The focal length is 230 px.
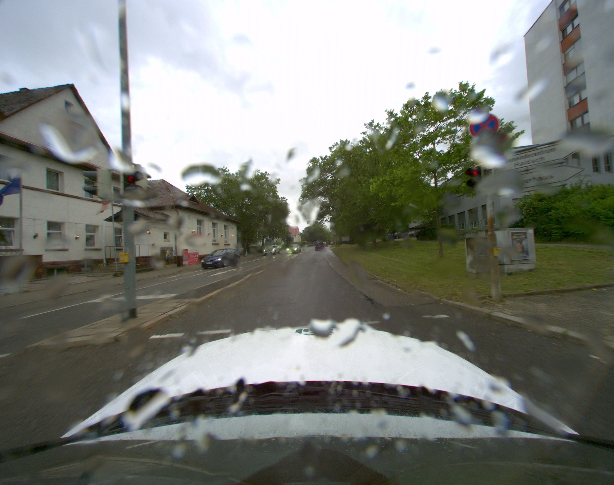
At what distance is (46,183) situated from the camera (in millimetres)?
15077

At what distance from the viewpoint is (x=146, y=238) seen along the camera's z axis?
1812 centimetres

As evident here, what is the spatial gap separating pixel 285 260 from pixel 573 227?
19517 mm

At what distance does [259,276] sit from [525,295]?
9.04 metres

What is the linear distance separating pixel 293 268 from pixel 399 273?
645 centimetres

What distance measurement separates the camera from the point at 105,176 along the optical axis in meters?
4.32

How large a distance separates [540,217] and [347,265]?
14.2 meters

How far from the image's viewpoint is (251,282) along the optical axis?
8.84m

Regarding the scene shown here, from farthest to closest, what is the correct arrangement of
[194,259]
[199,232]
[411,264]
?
[199,232], [194,259], [411,264]

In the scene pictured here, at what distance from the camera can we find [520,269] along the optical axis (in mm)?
7252

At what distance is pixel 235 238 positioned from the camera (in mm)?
32677

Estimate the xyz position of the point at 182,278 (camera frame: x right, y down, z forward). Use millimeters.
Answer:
(-6851, 1931, 12178)

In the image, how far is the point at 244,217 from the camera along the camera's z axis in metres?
40.0

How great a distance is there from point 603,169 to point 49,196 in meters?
43.4

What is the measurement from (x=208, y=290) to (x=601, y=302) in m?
9.14

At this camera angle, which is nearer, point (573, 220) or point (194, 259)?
point (573, 220)

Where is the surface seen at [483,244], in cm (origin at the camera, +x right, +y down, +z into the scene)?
(524, 9, 700)

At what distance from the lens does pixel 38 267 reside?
13174mm

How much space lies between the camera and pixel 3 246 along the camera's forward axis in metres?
13.1

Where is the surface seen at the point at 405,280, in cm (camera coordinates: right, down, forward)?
(317, 132, 773)

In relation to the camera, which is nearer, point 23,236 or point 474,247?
point 474,247

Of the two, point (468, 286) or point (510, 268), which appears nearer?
point (468, 286)

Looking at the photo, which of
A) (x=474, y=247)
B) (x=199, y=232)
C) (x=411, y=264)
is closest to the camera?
(x=474, y=247)
